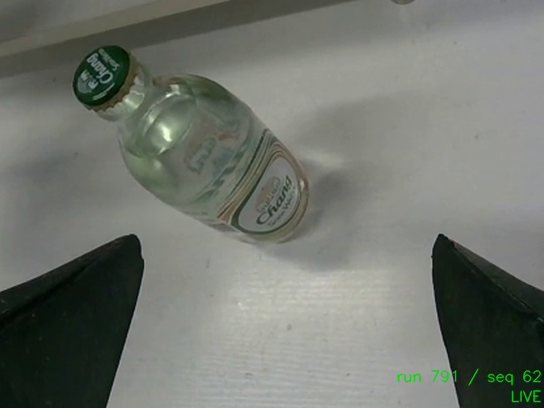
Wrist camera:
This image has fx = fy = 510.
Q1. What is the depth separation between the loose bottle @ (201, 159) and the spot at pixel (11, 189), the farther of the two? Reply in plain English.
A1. The spot at pixel (11, 189) is 0.228 m farther back.

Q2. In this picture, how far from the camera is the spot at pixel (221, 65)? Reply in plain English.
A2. Its depth is about 0.402 m.

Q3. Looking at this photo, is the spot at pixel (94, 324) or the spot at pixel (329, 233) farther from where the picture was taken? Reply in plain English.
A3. The spot at pixel (329, 233) is the more distant one.

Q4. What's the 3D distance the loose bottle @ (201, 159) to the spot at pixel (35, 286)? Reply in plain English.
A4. 0.131 m

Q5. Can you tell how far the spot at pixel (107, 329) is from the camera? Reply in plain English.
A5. Around 0.128 m.

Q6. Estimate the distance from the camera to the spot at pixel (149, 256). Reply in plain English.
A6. Approximately 0.374 m.

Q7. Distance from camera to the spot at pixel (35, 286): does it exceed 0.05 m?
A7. Yes.

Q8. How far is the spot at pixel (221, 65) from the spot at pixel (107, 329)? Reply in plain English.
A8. About 0.308 m apart.

